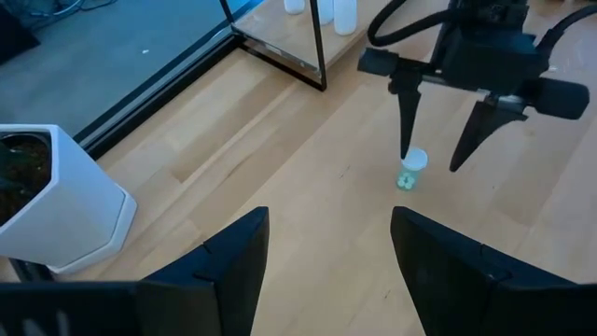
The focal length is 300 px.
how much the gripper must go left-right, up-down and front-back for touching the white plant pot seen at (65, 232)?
left: 26.2 centimetres, then down: 11.6 centimetres, then forward: 17.9 centimetres

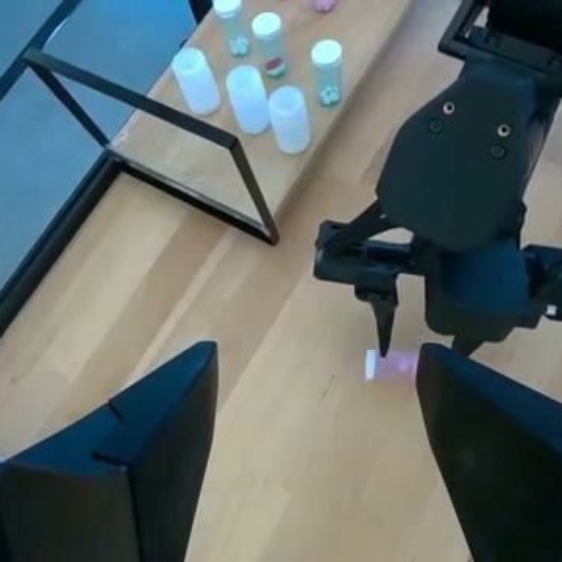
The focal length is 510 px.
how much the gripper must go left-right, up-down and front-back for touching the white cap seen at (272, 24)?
left: 1.1 centimetres, then up: 12.3 centimetres, then forward: 42.0 centimetres

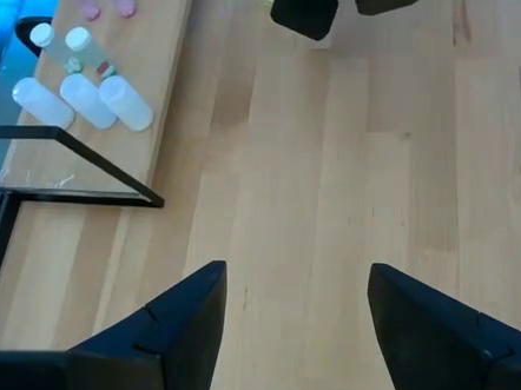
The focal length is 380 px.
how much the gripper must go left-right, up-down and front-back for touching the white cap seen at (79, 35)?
left: 21.6 centimetres, then up: 9.9 centimetres, then forward: 36.1 centimetres

